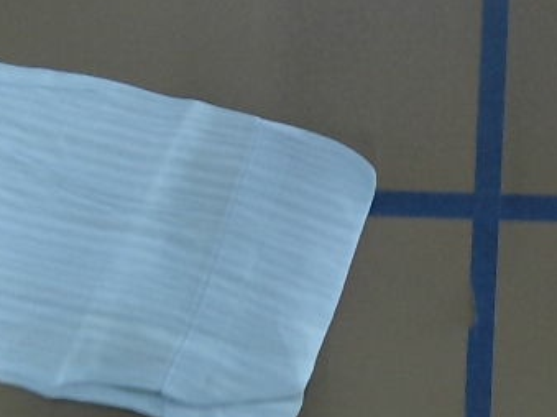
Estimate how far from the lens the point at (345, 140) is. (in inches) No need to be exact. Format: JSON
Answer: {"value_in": 12}
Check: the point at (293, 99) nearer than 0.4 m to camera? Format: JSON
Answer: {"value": true}
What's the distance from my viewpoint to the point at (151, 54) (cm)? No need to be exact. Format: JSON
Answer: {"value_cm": 31}
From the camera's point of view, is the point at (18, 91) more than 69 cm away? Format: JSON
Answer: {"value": false}
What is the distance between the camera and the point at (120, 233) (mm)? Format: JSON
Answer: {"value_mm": 297}
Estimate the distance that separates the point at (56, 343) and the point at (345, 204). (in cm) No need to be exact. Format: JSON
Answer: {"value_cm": 12}
